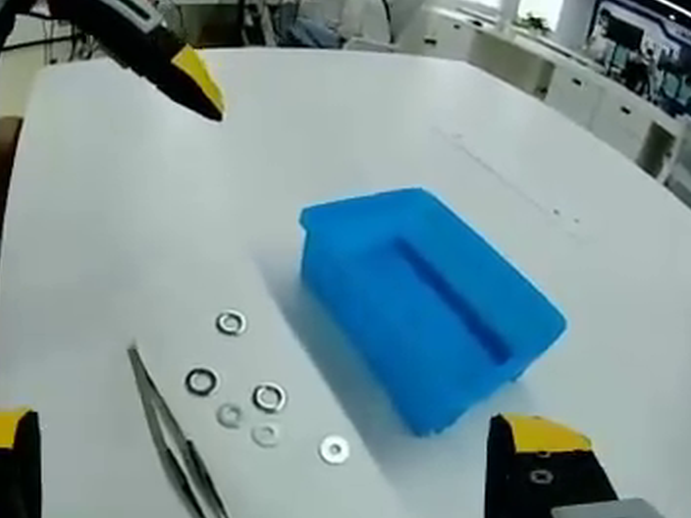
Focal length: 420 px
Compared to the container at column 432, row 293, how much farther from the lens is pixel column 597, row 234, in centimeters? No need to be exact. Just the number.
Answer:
16
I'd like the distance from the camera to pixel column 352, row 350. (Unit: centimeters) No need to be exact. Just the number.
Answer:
27
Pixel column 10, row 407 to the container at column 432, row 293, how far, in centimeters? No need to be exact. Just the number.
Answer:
31
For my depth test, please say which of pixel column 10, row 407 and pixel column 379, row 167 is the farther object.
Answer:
pixel column 379, row 167
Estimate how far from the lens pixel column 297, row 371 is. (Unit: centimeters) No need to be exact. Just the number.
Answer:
25
